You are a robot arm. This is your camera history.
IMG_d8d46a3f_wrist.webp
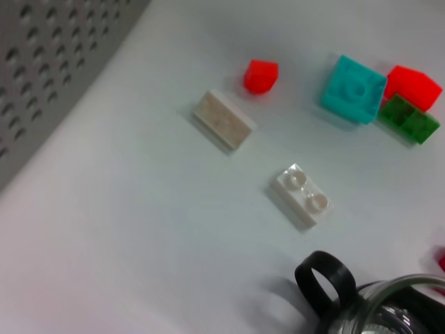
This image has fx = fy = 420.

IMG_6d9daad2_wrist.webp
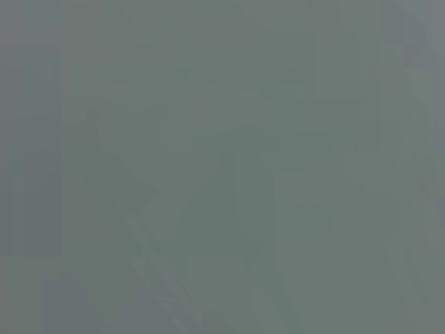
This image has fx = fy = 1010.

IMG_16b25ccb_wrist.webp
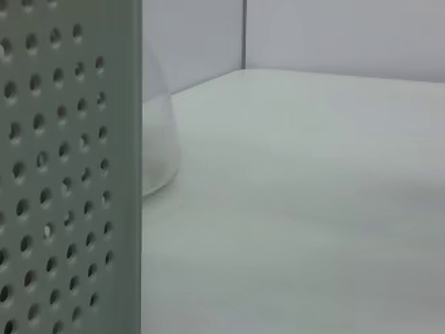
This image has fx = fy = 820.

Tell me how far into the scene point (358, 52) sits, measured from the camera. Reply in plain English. Somewhere near 0.814 metres.
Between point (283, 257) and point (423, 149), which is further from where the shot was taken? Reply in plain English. Point (423, 149) is more distant.
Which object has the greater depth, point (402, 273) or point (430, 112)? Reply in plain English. point (430, 112)
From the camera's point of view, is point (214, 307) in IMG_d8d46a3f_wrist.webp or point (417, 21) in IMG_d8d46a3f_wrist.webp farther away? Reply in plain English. Point (417, 21) in IMG_d8d46a3f_wrist.webp is farther.
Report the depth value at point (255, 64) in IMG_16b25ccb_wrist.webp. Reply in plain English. The depth is 0.859 metres.
